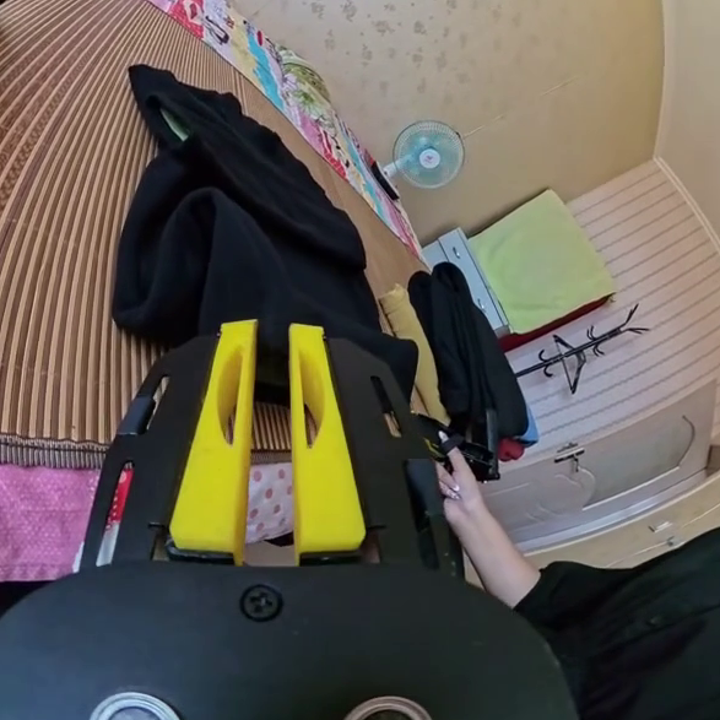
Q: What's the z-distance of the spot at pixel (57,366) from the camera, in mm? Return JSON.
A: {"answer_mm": 178}
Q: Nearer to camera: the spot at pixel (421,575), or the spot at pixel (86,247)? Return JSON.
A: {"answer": "spot at pixel (421,575)"}
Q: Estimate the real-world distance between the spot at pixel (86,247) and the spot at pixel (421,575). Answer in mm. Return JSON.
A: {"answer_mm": 323}
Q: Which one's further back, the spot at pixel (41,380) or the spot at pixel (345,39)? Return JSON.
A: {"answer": "spot at pixel (345,39)"}
